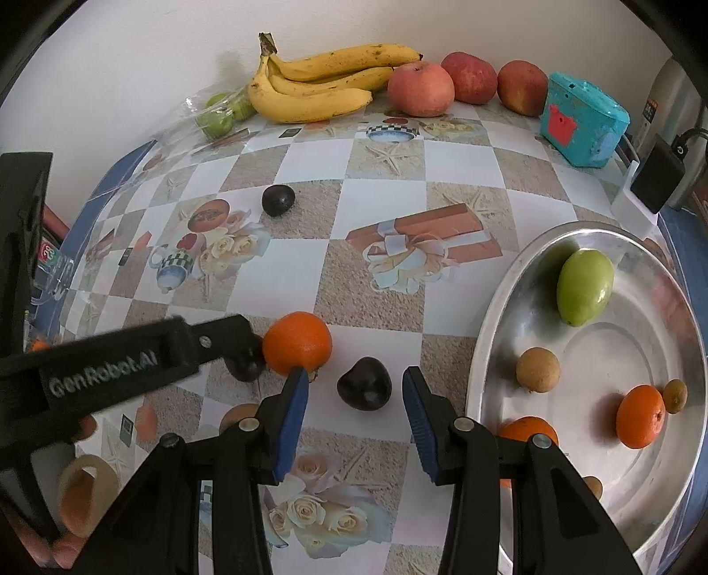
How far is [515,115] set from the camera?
0.226 metres

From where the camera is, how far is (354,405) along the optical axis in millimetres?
128

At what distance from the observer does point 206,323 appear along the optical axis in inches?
4.60

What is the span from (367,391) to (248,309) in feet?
0.328

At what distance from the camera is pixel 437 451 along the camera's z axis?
0.069m

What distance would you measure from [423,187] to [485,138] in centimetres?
10.6

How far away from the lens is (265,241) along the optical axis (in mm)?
195

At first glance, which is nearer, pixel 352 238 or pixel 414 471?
pixel 414 471

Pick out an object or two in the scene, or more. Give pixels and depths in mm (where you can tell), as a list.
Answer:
- orange (298, 343): 126 mm
- green fruit (584, 285): 109 mm
- brown fruit (538, 369): 109 mm
- teal box (582, 120)
- steel plate (487, 354): 107 mm

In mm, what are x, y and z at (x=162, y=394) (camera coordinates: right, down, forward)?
(-143, 68, 159)

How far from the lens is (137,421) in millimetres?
152

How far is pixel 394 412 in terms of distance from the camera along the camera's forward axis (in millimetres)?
134

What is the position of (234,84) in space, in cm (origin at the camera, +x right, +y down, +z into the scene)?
(-19.8, -36.9, 31.1)

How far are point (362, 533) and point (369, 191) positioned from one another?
0.748 ft

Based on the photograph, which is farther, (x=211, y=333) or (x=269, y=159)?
(x=269, y=159)

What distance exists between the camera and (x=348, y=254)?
6.96 inches

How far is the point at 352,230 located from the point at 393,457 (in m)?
0.145

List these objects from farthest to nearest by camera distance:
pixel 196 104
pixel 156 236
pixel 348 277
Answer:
1. pixel 196 104
2. pixel 156 236
3. pixel 348 277
